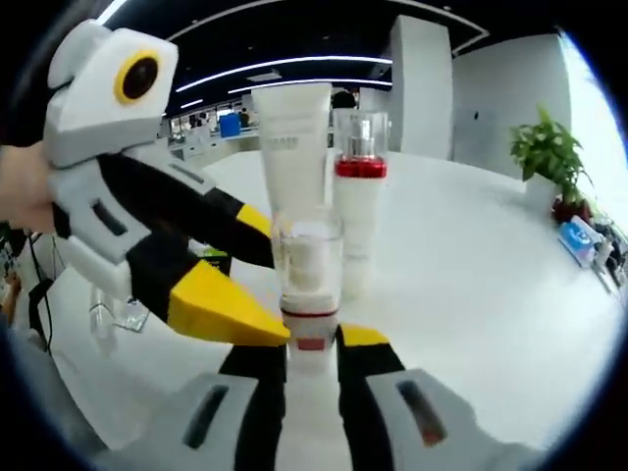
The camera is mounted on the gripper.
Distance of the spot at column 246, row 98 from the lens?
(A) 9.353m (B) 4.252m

B

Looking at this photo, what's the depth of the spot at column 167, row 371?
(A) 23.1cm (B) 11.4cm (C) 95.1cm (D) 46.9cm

B

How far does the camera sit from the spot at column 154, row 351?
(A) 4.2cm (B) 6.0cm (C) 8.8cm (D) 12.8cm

D

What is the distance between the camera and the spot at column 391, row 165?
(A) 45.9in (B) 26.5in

B

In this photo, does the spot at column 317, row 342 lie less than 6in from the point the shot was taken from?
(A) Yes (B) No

A

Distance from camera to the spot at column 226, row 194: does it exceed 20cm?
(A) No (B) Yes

A

